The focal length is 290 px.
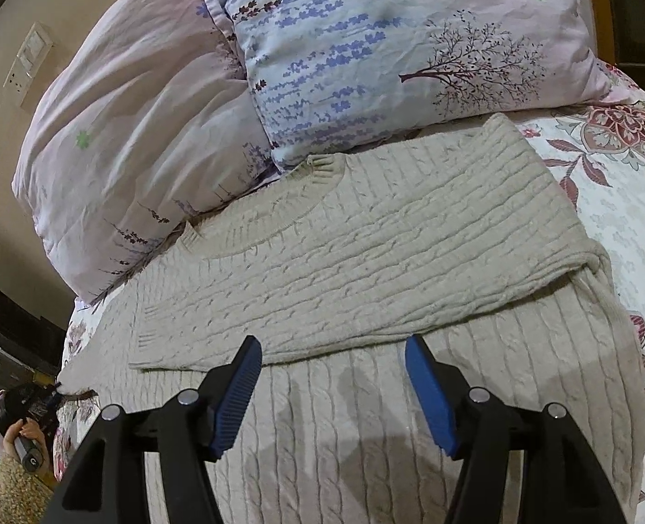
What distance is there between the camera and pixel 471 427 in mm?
62

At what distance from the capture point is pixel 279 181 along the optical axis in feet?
1.006

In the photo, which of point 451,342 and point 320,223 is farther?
point 320,223

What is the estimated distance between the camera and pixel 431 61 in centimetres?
18.1

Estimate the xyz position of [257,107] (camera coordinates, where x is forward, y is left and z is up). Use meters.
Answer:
(0.268, 0.071, 0.167)

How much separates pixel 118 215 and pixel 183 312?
6.76 inches

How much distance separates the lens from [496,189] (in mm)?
157

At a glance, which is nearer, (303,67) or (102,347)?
(303,67)

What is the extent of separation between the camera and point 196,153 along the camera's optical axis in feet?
0.908

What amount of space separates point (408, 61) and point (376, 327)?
211mm

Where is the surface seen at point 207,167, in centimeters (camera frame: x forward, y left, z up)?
(28.8, 12.9, 10.6)

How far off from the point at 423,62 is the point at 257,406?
291 millimetres

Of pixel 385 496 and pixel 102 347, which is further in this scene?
pixel 102 347

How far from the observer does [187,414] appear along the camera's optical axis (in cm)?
6.6

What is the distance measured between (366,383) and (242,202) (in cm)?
24.8

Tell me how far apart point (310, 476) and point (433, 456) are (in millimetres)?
68

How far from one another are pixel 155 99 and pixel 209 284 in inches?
8.40

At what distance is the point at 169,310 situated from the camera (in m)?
0.271

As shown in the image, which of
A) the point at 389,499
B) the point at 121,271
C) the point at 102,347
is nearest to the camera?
the point at 389,499

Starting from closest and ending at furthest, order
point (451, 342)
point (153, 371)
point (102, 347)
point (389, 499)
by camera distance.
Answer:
point (389, 499)
point (451, 342)
point (153, 371)
point (102, 347)

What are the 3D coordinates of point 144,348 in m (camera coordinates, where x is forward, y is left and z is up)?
(0.260, 0.198, -0.093)

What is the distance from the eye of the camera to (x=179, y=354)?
22.8cm

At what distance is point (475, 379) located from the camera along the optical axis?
4.63 inches
